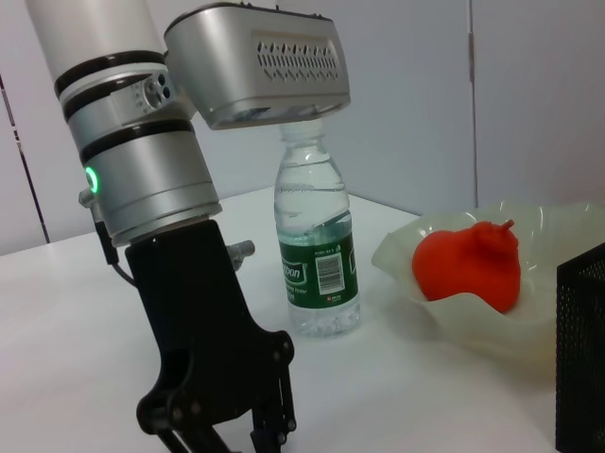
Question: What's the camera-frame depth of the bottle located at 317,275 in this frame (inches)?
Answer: 17.4 in

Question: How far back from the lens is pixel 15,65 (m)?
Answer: 0.742 m

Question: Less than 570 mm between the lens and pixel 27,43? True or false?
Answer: false

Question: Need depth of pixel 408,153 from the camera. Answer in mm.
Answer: 703 mm

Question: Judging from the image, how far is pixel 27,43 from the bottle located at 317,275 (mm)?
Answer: 547 mm

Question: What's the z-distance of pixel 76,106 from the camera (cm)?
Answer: 25.8 cm

